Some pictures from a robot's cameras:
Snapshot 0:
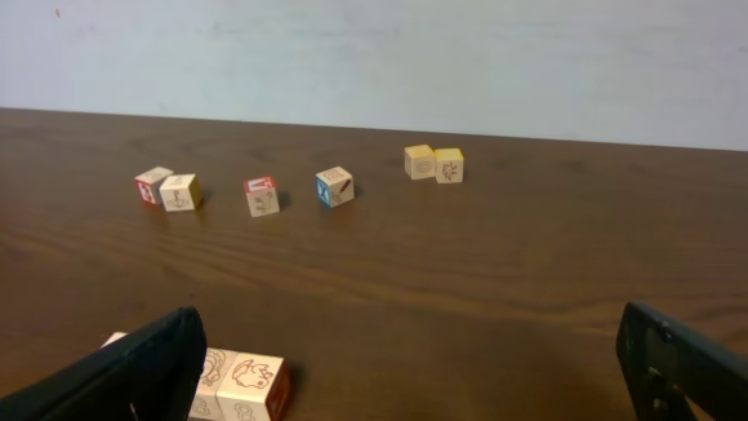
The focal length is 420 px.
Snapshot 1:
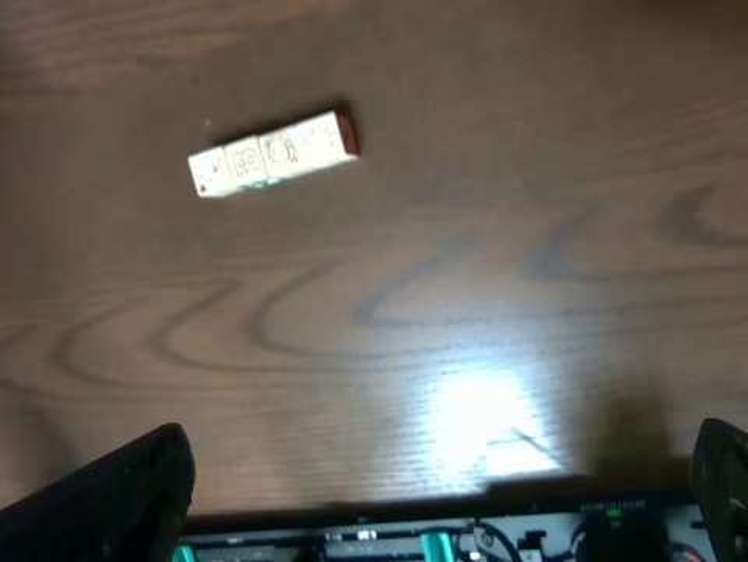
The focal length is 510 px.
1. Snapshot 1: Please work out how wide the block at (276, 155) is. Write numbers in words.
Three centimetres
